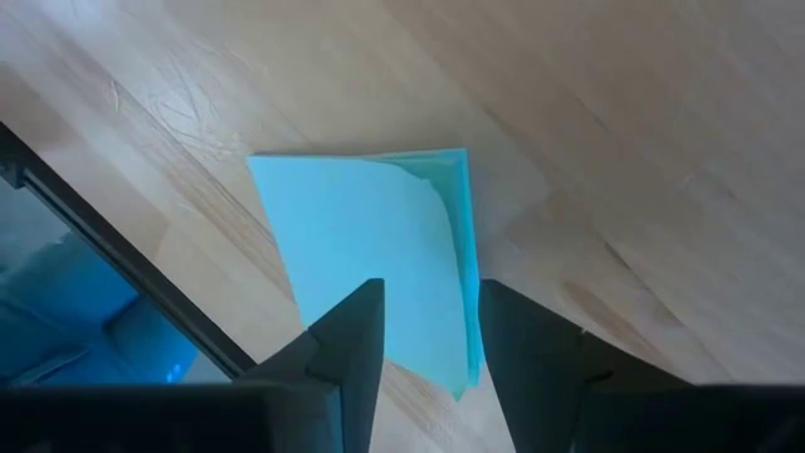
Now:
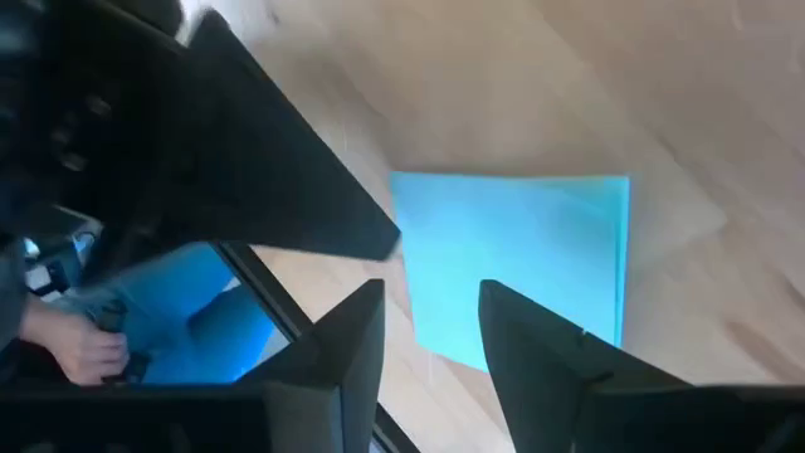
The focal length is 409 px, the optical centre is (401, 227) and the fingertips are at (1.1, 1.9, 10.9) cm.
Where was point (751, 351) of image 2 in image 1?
[587, 309]
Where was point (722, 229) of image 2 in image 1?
[550, 199]
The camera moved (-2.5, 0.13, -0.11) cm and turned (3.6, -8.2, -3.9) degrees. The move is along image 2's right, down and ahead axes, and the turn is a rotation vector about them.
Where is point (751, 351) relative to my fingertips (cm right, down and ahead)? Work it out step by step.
Match in image 1: (587, 309)
Lens distortion: small
Corrected for the turn = (587, 309) rotated by (-3.6, 8.2, 3.9) degrees = (659, 360)
Disparity in x = 659 - 751 = -92 px
Pixels from centre = 659 - 401 = 258 px
Depth = (focal length · move right - pixels from centre · move ahead) / disparity = (409 · (-2.5) - 258 · (-0.11)) / (-92) = (-1022.5 - (-28.38)) / (-92) = -994.12 / (-92) = 10.8 cm
Right of the camera ≈ 9.4 cm
Down from the camera ≈ 3.3 cm
Offset = (right, down, depth) - fingertips = (9.4, 3.3, 10.8) - (1.1, 1.9, 10.9) = (8.3, 1.4, -0.1) cm
Would closing now pinch that exact spot? no
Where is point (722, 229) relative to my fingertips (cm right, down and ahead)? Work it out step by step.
Match in image 1: (550, 199)
Lens distortion: small
Corrected for the turn = (550, 199) rotated by (-3.6, 8.2, 3.9) degrees = (621, 237)
Disparity in x = 621 - 722 = -101 px
Pixels from centre = 621 - 401 = 220 px
Depth = (focal length · move right - pixels from centre · move ahead) / disparity = (409 · (-2.5) - 220 · (-0.11)) / (-101) = (-1022.5 - (-24.2)) / (-101) = -998.3 / (-101) = 9.9 cm
Right of the camera = (x - centre x) · depth / focal length = (722 - 401) · 9.9 / 409 = 7.8 cm
Down from the camera = (y - centre y) · depth / focal length = (229 - 227) · 9.9 / 409 = 0.0 cm
Offset = (right, down, depth) - fingertips = (7.8, 0.0, 9.9) - (1.1, 1.9, 10.9) = (6.7, -1.9, -1.0) cm
Would closing now pinch that exact spot? no
